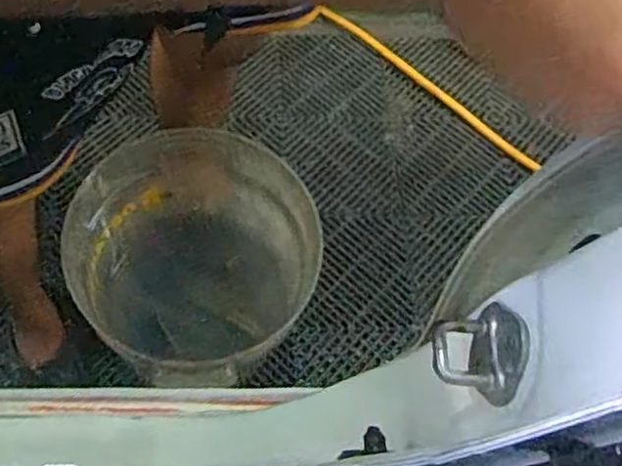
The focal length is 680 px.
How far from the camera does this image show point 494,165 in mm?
1233

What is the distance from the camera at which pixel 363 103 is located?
1.276 m

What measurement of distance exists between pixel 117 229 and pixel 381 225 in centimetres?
44.7

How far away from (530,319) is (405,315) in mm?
766

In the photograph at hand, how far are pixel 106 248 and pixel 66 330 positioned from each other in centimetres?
13.4

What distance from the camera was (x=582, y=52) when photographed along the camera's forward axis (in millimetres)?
219

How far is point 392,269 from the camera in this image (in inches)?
44.37

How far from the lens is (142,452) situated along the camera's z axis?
63.9cm

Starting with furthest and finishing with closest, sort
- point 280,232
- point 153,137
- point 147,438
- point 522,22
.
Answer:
point 280,232 → point 153,137 → point 147,438 → point 522,22

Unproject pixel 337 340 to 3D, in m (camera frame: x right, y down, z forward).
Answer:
(0.038, 0.161, 1.050)

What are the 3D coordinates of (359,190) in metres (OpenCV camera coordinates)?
(0.082, -0.073, 1.191)

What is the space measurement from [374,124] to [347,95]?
0.078m

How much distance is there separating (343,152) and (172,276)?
40.7 centimetres

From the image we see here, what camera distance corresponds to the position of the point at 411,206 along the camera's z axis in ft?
3.895

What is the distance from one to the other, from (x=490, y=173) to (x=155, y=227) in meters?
0.596

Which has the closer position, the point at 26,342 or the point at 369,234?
the point at 26,342

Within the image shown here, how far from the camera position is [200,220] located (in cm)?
101.6

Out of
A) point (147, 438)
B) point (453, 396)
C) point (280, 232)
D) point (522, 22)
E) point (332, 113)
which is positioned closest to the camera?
point (522, 22)

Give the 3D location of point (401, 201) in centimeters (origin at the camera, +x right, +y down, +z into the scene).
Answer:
(15.2, -5.5, 118.9)

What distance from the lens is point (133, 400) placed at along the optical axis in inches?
27.95

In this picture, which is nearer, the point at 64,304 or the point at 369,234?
the point at 64,304

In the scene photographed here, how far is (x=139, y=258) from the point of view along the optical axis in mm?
966

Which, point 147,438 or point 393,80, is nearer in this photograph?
point 147,438
